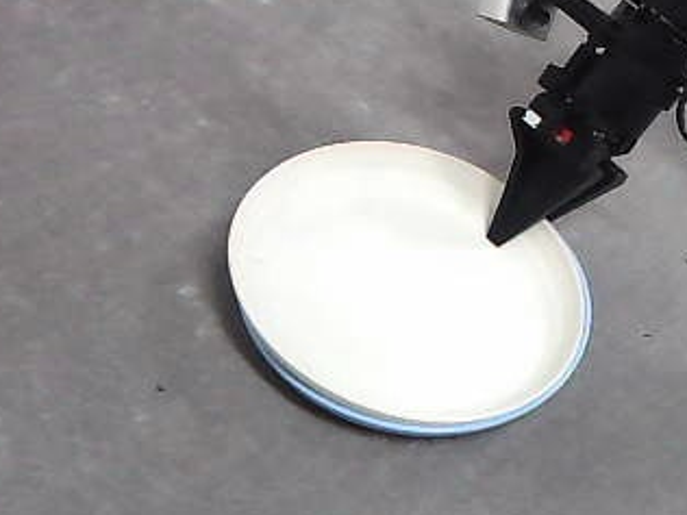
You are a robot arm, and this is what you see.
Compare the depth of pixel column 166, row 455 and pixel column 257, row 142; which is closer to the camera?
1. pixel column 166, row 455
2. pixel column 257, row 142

1

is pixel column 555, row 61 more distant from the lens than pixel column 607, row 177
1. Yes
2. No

1

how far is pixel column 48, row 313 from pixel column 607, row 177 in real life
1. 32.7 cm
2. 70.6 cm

1

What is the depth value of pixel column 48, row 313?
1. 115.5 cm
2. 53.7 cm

2

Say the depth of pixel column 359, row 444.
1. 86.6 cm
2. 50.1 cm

2

